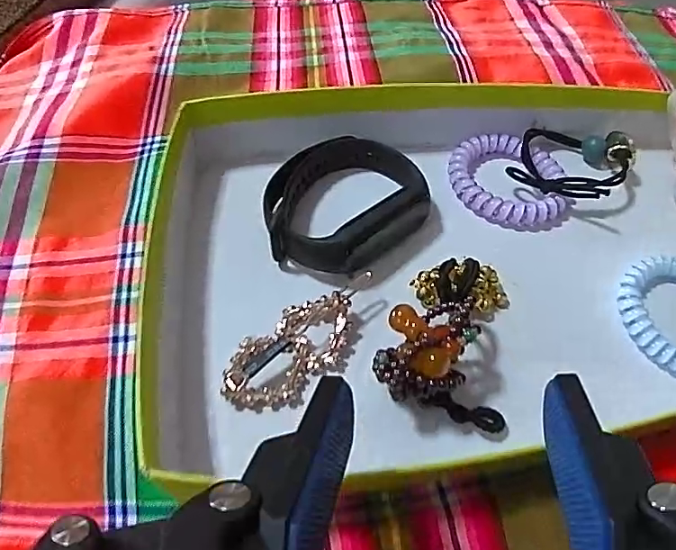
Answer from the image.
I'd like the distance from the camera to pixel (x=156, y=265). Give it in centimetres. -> ~17.4 centimetres.
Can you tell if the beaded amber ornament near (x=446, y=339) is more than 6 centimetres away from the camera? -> Yes.
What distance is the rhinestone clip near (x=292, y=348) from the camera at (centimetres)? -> ~18.2 centimetres.
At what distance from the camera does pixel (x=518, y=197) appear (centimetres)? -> ~22.4 centimetres.
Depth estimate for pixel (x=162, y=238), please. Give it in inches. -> ~7.1 inches.
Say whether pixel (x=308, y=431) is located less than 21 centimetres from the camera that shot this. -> Yes.
